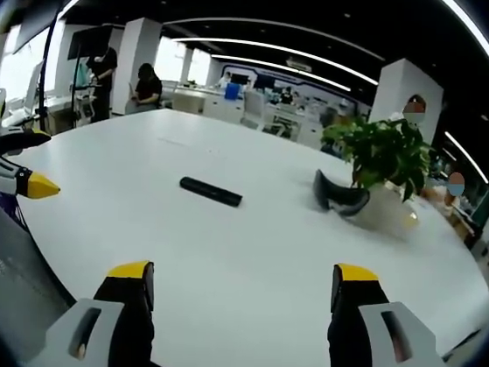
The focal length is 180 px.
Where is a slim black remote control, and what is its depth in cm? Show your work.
Position in the image: (211, 191)
Edge pixels: (179, 181), (240, 202)
Span in pixels = sqrt((240 - 179)^2 + (202 - 181)^2) = 65 px
True span ≈ 14.9 cm
Depth = focal length * true span / span in pixels = 180 * 14.9 / 65 = 41.3 cm
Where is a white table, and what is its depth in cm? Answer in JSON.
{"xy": [248, 240], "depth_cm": 31.0}
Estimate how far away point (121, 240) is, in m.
0.234
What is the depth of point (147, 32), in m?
2.682
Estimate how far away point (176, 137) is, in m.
0.697
